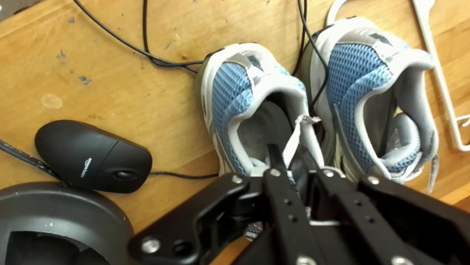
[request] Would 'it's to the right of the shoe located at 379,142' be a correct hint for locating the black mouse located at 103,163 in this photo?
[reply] No
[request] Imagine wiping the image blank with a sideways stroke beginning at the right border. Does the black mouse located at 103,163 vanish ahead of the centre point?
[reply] No
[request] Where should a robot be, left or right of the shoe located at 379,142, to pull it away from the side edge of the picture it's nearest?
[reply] Left
